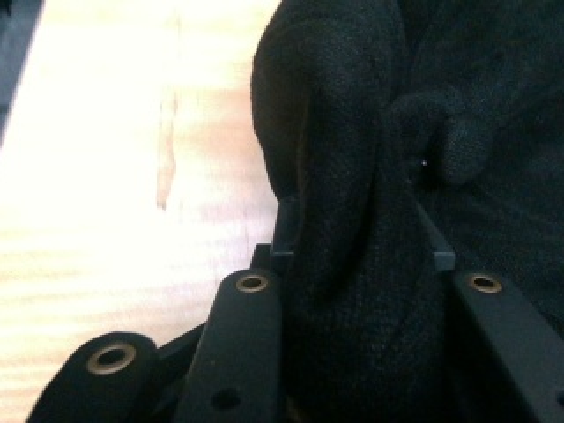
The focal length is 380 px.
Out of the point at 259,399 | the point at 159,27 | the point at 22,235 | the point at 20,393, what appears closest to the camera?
the point at 259,399

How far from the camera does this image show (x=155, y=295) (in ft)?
0.55

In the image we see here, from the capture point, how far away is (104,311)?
0.539ft

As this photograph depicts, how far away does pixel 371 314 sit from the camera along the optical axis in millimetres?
65

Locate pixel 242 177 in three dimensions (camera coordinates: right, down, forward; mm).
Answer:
(-20, -17, 196)

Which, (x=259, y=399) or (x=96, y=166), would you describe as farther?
(x=96, y=166)

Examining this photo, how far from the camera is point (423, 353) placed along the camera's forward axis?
64 mm

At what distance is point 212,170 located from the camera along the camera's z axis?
198mm

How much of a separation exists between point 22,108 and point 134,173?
74mm

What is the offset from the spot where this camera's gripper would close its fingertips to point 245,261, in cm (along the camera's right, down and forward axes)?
(-3.4, 1.5, 6.4)

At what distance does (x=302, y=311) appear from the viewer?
0.07 metres

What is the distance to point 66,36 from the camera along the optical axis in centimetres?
23.7

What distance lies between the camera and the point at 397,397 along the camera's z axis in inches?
2.45

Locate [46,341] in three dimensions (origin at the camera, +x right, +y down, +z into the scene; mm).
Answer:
(-93, 51, 158)

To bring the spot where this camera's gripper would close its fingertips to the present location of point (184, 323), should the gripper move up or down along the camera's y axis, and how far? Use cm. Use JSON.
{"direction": "down", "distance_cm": 3.9}

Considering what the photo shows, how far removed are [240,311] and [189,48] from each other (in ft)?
0.69

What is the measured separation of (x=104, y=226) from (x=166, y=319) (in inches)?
2.11

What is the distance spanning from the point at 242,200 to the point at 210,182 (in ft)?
0.06

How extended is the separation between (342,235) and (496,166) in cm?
14.5

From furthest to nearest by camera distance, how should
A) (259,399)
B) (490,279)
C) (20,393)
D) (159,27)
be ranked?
(159,27), (20,393), (490,279), (259,399)

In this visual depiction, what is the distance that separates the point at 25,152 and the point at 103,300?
9.0 cm

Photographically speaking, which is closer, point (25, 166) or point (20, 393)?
point (20, 393)

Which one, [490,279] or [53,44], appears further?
[53,44]

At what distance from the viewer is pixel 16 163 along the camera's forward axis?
0.638 ft

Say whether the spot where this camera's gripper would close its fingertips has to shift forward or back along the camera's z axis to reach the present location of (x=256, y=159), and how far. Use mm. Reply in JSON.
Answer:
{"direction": "forward", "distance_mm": 89}

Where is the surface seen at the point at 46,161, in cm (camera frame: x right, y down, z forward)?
(-11.5, -2.5, 19.6)

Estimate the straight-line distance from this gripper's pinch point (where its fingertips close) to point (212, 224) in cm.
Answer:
8.8
